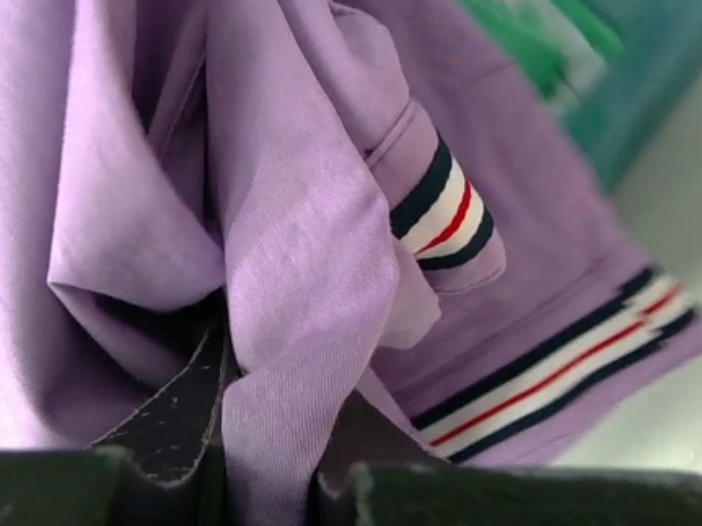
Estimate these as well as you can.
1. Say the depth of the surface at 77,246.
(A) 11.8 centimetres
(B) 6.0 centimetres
A
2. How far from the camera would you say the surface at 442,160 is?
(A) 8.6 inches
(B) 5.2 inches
B
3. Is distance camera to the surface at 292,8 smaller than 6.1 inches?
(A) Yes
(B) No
A
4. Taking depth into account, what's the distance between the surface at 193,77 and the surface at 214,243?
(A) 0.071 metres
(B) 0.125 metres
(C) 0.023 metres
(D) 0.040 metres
D
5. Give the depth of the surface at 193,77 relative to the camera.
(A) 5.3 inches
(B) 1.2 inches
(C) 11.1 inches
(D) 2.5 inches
A
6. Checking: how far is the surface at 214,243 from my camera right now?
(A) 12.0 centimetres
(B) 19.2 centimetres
A
